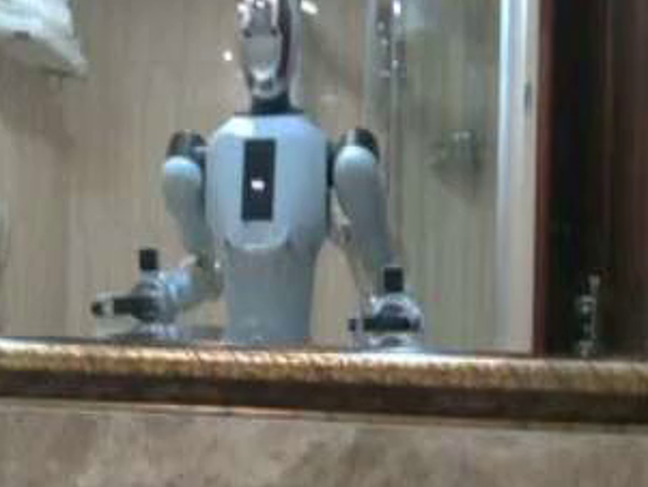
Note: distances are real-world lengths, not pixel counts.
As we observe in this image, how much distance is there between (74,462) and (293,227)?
2.878 ft

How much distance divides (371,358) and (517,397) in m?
0.146

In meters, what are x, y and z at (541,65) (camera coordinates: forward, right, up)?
(1.827, 0.551, 0.335)

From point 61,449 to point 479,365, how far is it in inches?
17.29

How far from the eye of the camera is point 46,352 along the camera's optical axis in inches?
27.88

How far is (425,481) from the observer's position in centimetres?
69.6

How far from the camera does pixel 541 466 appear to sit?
27.04 inches

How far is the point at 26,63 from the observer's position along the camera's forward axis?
2821 millimetres

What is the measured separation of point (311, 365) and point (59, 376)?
268mm

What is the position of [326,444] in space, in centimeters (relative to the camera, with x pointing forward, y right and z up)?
(70.5, 0.1, -15.5)

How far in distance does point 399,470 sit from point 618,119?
1136 millimetres

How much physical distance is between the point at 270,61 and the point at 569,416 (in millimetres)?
1054

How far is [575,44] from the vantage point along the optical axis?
5.874 ft

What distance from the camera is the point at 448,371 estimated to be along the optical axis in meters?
0.680

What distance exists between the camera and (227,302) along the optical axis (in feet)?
5.169

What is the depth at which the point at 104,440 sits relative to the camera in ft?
2.379

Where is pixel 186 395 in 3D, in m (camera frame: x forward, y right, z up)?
(0.719, -0.144, -0.119)

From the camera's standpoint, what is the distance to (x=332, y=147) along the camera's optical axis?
159.1 centimetres
